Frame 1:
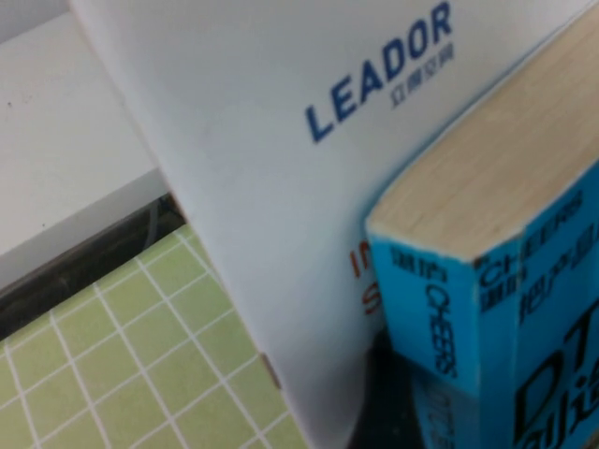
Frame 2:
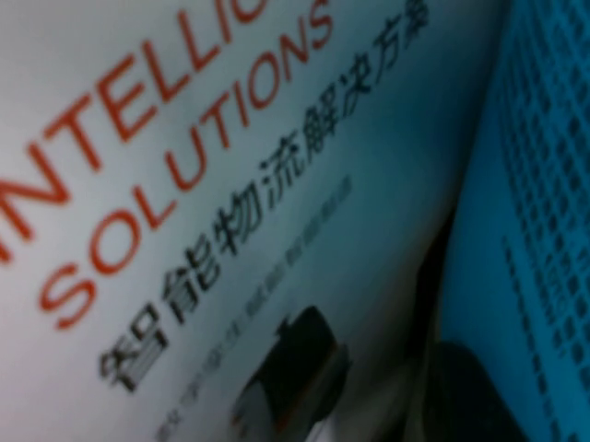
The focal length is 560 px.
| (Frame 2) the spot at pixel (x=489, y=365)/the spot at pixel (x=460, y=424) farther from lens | spot at pixel (x=489, y=365) |
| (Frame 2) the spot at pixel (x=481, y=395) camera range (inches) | 3.5 |
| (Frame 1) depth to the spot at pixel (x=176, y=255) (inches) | 17.5 |
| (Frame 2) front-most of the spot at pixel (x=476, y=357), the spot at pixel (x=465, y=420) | spot at pixel (x=465, y=420) |
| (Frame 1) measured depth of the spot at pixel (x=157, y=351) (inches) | 15.1 |
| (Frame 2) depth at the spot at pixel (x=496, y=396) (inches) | 3.5 |
